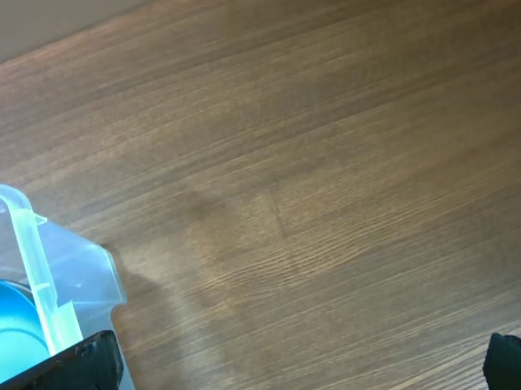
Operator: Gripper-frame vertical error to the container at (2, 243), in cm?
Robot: down by 8.2
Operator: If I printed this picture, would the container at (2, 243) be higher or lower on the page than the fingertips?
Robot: higher
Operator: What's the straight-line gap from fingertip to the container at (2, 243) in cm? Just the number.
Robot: 33.4
